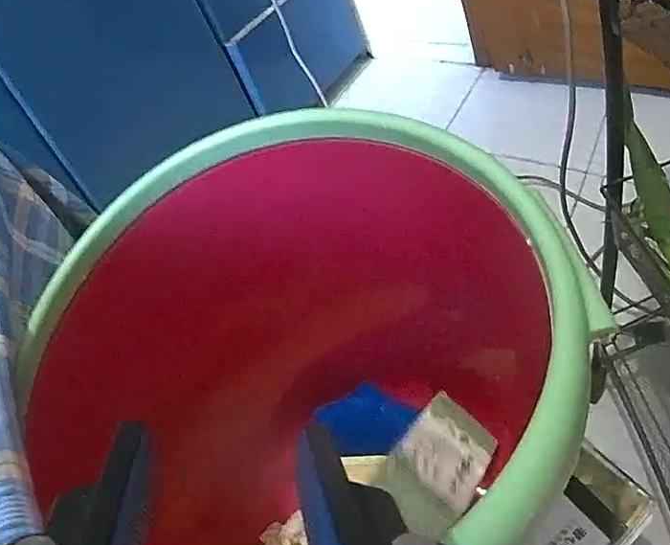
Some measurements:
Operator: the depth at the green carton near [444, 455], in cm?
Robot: Roughly 36.6 cm from the viewpoint.
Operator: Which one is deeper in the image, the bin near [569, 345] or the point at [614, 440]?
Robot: The point at [614, 440] is deeper.
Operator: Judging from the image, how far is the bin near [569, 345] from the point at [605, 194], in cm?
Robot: Roughly 37.1 cm.
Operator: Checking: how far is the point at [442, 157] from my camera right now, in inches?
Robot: Around 9.6 in.
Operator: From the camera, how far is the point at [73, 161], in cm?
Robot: Depth: 82.1 cm.
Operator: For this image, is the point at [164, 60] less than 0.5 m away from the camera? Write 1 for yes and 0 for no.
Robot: 0
